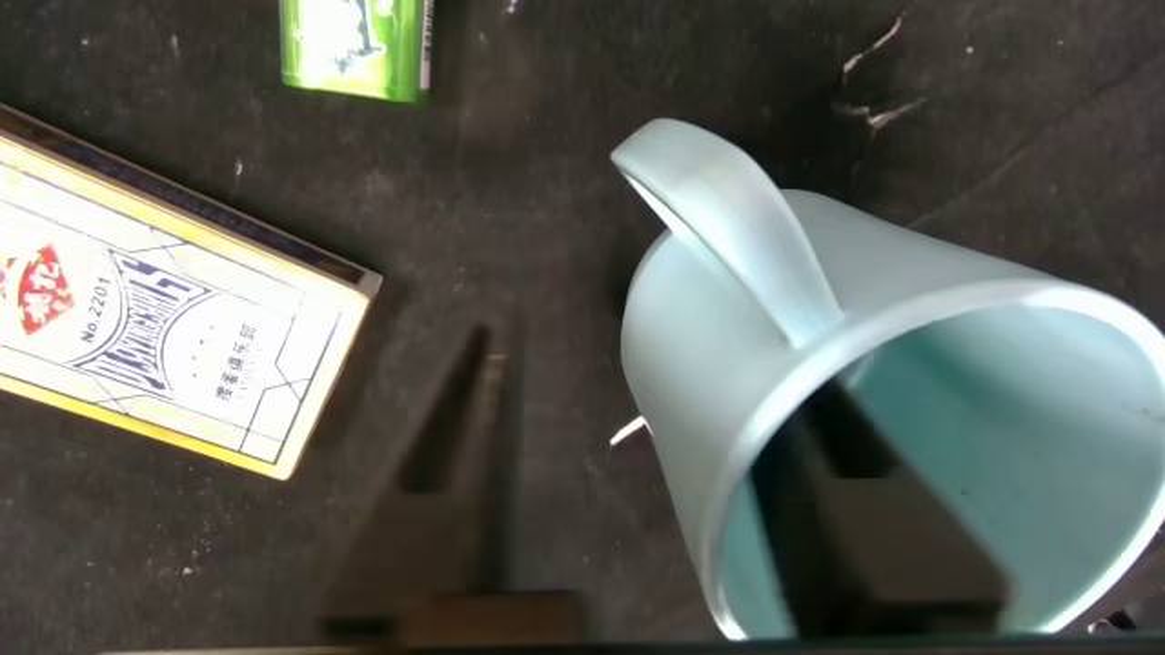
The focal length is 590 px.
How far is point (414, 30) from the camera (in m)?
0.12
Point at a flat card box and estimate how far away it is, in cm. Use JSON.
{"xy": [146, 301], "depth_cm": 13.7}
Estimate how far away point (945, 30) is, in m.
0.15
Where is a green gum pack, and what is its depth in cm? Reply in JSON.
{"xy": [359, 46], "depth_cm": 12.0}
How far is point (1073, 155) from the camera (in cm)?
16.6
